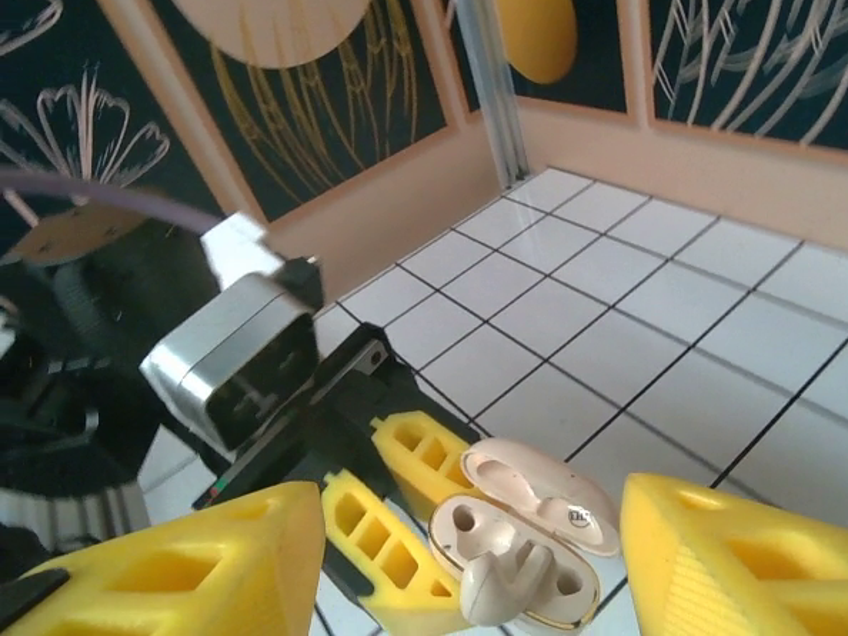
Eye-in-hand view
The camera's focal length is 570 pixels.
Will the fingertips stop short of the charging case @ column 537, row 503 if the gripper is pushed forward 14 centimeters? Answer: No.
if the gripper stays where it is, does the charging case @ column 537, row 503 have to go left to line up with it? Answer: Yes.
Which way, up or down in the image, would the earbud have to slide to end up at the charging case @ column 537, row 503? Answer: Up.
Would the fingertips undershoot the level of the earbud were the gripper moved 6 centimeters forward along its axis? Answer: No.
